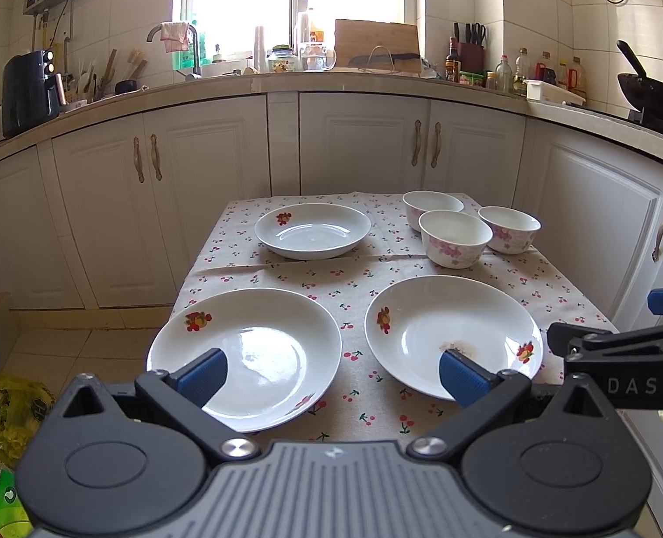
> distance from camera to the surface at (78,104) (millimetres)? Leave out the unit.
837
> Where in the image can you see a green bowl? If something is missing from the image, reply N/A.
N/A
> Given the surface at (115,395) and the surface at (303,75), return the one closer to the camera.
surface at (115,395)
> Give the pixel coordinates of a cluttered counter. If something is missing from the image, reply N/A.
(381,75)
